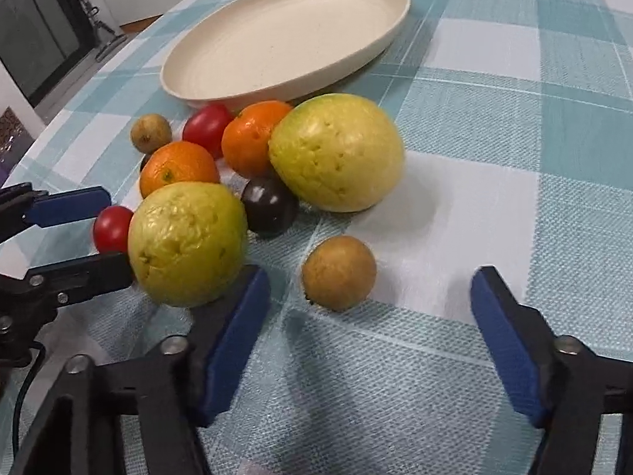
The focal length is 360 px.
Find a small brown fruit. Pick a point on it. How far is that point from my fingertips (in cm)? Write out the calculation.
Where the fingertips would meet: at (372, 285), depth ~ 12.9 cm
Small brown fruit: at (339, 272), depth ~ 11.5 cm
Ahead = object depth - fingertip depth = 11.5 - 12.9 = -1.4 cm
Right of the fingertips ~ -1.1 cm
Down from the fingertips ~ -0.8 cm
Distance = sqrt(ahead**2 + right**2 + down**2) = sqrt((-1.4)**2 + (-1.1)**2 + (-0.8)**2) = 2.0 cm
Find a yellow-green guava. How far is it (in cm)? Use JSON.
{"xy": [188, 243], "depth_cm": 11.0}
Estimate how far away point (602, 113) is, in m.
0.168
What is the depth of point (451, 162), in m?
0.165
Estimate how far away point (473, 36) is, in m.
0.233
